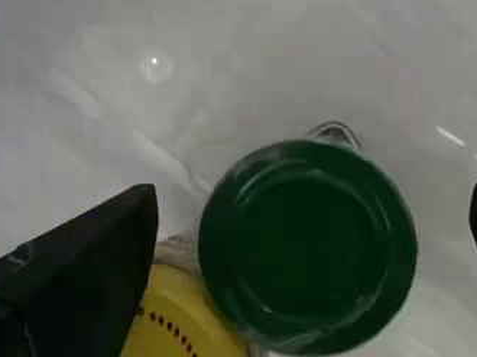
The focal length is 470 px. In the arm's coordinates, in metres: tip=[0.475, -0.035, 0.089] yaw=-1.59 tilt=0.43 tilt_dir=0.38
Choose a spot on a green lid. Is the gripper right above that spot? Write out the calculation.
Green lid: at (307, 243)
Where the gripper would land: (325, 210)
Error right in the picture ≈ -0.003 m
Error up in the picture ≈ -0.005 m
Picture right, in the arm's axes = (cos(yaw), sin(yaw)) = (cos(-1.59), sin(-1.59)) = (-0.019, -1.000)
Picture up, in the arm's axes = (-sin(yaw), cos(yaw)) = (1.000, -0.019)
Move = error right × picture right + error up × picture up = -0.003 × (-0.019, -1.000) + (-0.005) × (1.000, -0.019) = (-0.005, 0.003) m
New position = tip + move = (0.475, -0.035) + (-0.005, 0.003) = (0.470, -0.032) m
Length of the move = √((-0.005)² + 0.003²) = 0.006 m
Lined up (within 0.02 m)? 0.006 < 0.02, so yes
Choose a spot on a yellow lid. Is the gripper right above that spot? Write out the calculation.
Yellow lid: at (182, 334)
Where the gripper would land: (325, 210)
Error right in the picture ≈ -0.030 m
Error up in the picture ≈ -0.026 m
Picture right, in the arm's axes = (cos(yaw), sin(yaw)) = (cos(-1.59), sin(-1.59)) = (-0.019, -1.000)
Picture up, in the arm's axes = (-sin(yaw), cos(yaw)) = (1.000, -0.019)
Move = error right × picture right + error up × picture up = -0.030 × (-0.019, -1.000) + (-0.026) × (1.000, -0.019) = (-0.025, 0.030) m
New position = tip + move = (0.475, -0.035) + (-0.025, 0.030) = (0.450, -0.005) m
Length of the move = √((-0.025)² + 0.030²) = 0.039 m
Lined up (within 0.02 m)? 0.039 ≥ 0.02, so no
